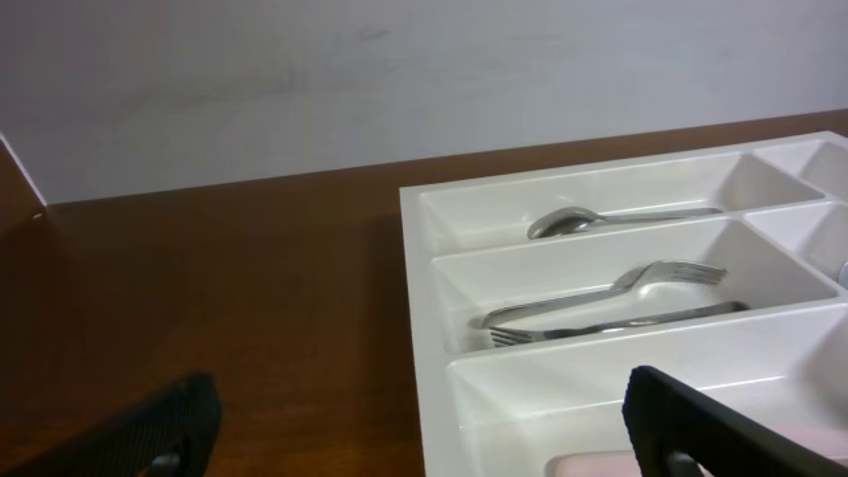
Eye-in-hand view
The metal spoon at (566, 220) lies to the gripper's right.
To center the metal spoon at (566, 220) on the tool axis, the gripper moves 5.4 in right and 3.9 in down.
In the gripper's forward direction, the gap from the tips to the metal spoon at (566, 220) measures 12.6 in.
